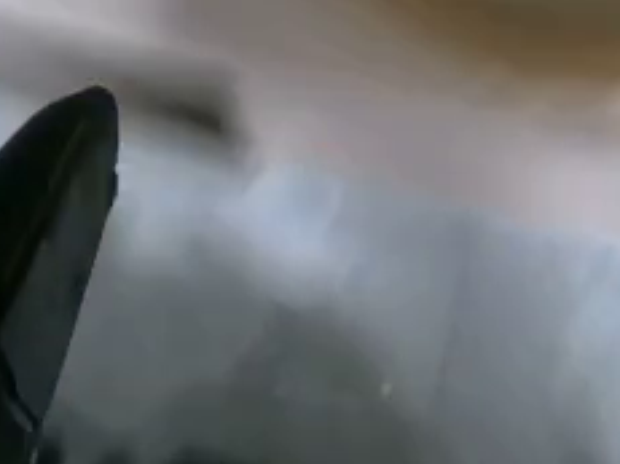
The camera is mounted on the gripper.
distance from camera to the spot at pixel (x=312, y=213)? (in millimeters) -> 636 mm
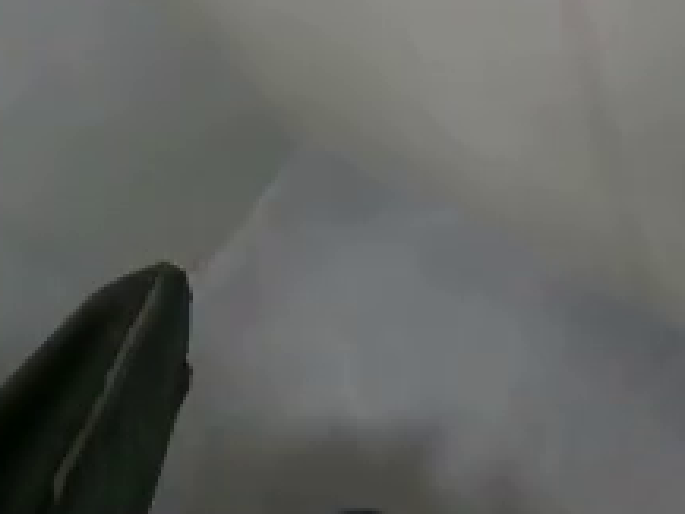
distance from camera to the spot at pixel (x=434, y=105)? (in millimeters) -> 716 mm
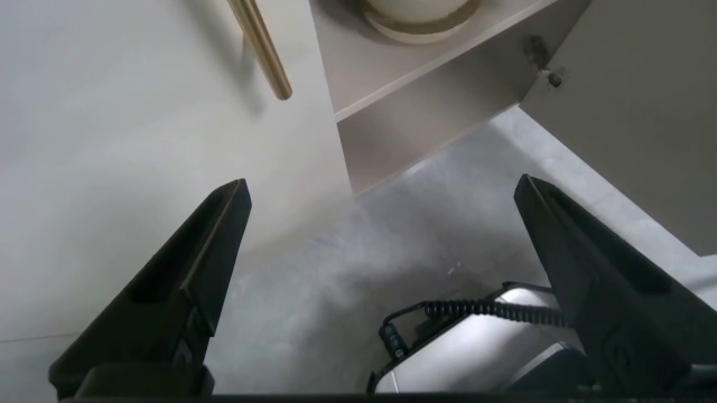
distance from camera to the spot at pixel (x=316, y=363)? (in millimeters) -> 702 mm
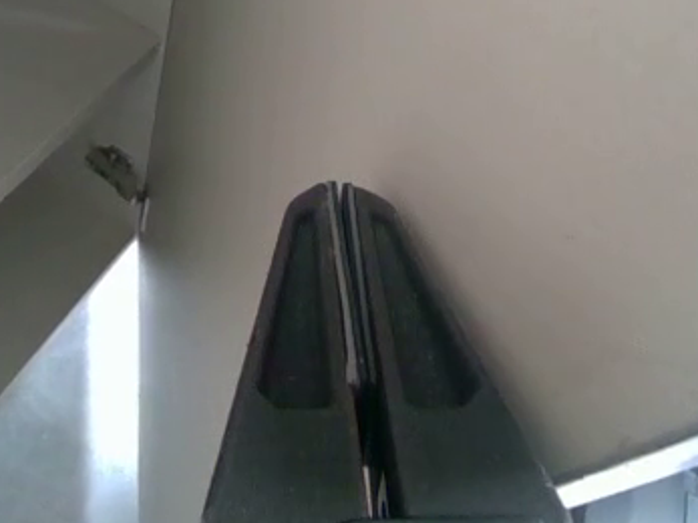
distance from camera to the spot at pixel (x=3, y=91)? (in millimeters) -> 410 mm
